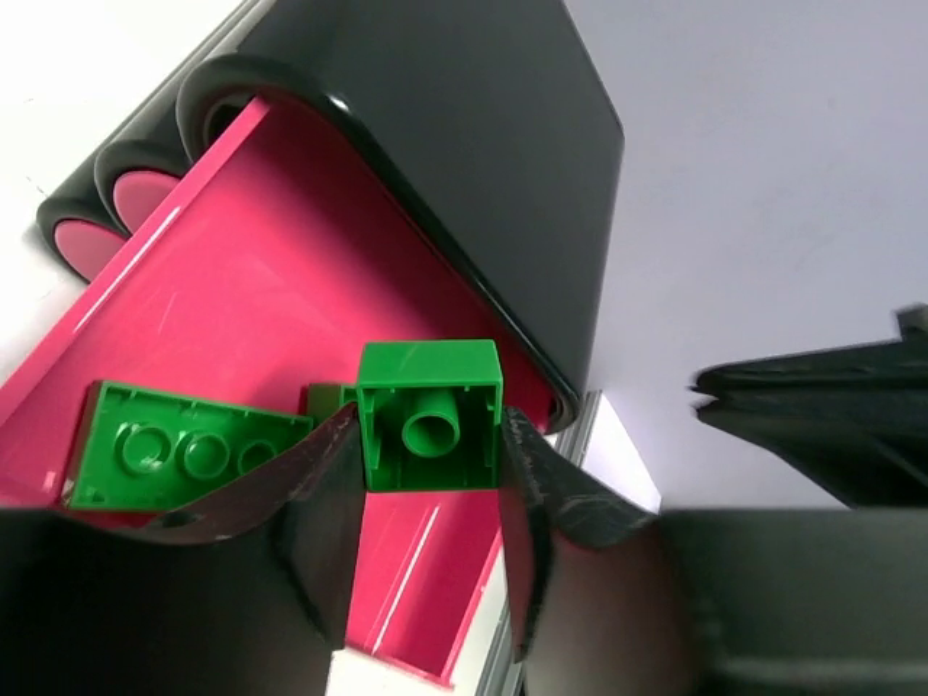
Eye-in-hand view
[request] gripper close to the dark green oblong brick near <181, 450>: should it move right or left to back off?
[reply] right
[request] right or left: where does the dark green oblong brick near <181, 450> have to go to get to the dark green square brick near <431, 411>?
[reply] right
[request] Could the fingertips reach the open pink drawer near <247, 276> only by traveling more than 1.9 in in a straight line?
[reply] yes
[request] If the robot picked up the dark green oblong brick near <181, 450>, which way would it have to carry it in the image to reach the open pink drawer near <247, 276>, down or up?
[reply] up
